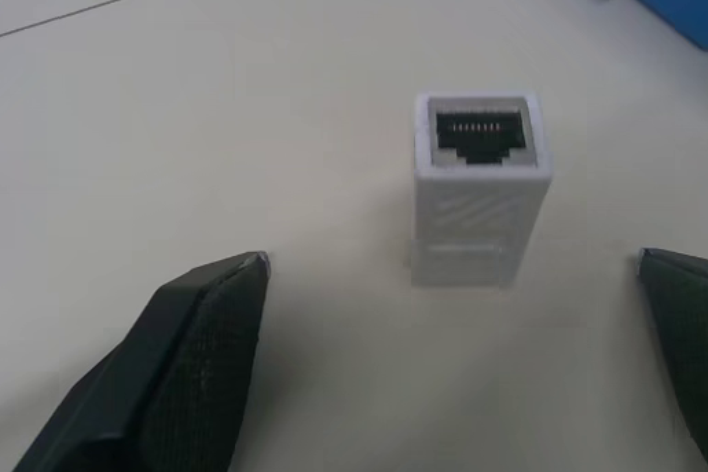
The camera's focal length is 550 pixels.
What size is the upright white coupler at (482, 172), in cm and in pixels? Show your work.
Physical size: about 3.5 cm
Edges: (480, 286), (484, 93)
Size in pixels = sqrt((484 - 480)^2 + (286 - 93)^2) = 193 px
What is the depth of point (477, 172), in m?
0.079
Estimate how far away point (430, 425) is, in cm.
8.9
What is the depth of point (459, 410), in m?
0.090
